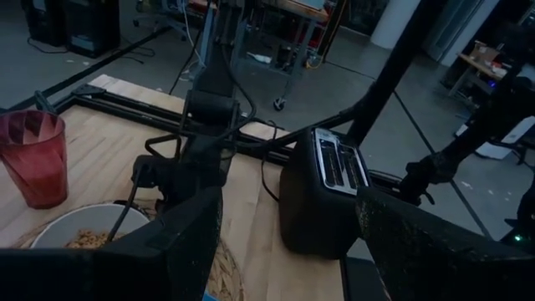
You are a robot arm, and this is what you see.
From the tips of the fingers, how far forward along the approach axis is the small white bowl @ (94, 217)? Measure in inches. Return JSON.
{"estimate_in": 10.3}
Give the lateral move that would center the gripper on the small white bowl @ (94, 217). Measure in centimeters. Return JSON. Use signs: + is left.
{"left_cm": 28.6}
